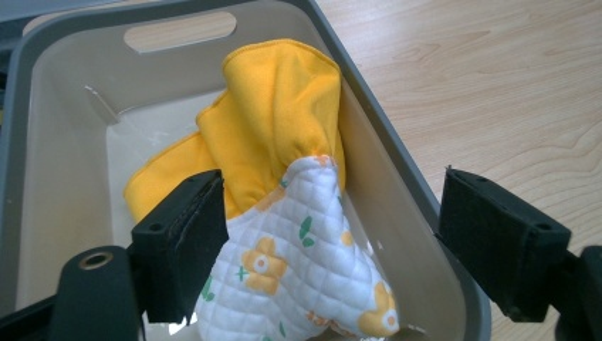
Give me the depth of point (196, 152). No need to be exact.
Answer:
I'd say 21 cm.
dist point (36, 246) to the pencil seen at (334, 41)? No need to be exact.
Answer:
I can't see the pencil here.
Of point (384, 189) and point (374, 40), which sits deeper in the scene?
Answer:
point (374, 40)
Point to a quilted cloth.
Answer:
(284, 142)
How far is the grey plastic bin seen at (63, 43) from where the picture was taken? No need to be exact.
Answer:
That's 21 cm.
